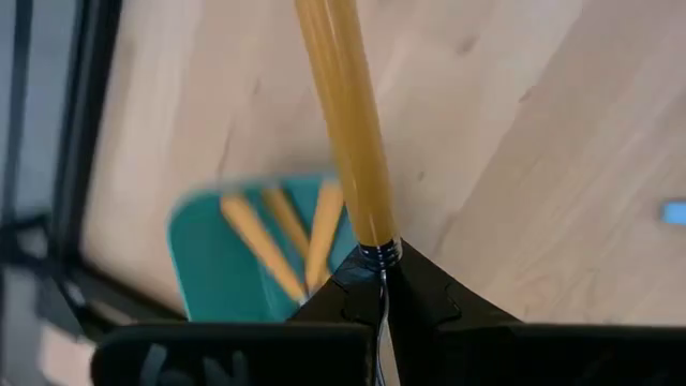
How far into the scene is the orange-handled spoon at (345, 128), counting from the camera in centimeters? Digits only.
Answer:
6.6
How far into the scene is the spot at pixel (326, 228), counting from the camera in centimeters? Digits only.
Answer:
24.9
How far into the scene is the spot at pixel (456, 124), counting from the camera in centimeters? Digits only.
Answer:
23.6
How far into the scene is the spot at pixel (40, 118), counting from the camera in centimeters? Digits only.
Answer:
30.8
How far into the scene is the spot at pixel (669, 217), counting from the camera in centimeters? Digits only.
Answer:
22.2
How far into the scene is the spot at pixel (0, 204), counting from the camera in centimeters? Digits only.
Answer:
33.3
distance the orange-handled spoon at (345, 128) and the spot at pixel (326, 228)
Measure in centimeters. Digits only.
Answer:
18.8
